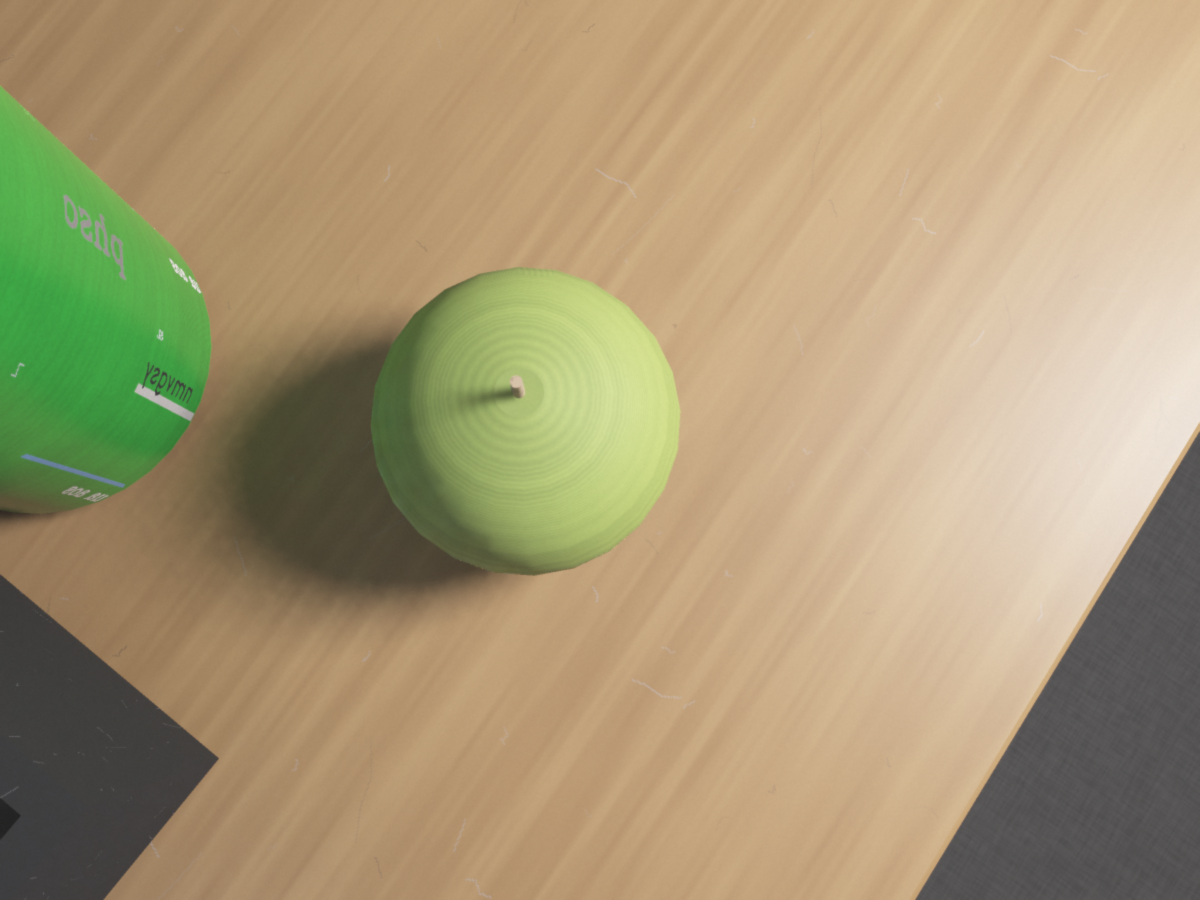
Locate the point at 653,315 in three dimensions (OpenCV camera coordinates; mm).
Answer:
(15, -36, 296)

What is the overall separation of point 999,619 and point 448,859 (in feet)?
0.505

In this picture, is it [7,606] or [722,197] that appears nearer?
[7,606]

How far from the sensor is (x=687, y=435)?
29.0 centimetres

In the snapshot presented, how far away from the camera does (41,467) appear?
0.781 feet

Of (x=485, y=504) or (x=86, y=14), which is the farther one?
(x=86, y=14)

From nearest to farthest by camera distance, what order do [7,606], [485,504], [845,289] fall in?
[485,504] → [7,606] → [845,289]

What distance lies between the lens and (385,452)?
9.37 inches

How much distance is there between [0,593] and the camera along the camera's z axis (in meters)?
0.269

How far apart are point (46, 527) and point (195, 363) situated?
0.060 m

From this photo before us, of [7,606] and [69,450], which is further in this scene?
[7,606]

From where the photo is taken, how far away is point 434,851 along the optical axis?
27.3 centimetres

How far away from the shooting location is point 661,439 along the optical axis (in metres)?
0.239

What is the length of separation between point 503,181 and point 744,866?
0.628ft

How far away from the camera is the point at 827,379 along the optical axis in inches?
11.56

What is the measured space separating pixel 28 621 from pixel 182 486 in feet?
0.159

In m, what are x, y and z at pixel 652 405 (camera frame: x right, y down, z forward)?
(0.011, -0.010, 0.236)

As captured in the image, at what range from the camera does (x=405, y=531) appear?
0.285 meters

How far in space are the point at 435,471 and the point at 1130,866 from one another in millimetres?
1032

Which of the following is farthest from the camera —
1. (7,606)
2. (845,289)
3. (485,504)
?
(845,289)

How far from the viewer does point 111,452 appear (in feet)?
0.838

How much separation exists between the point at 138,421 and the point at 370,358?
2.44 inches

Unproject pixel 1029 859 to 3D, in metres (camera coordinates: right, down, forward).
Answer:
(0.403, 0.384, 1.022)
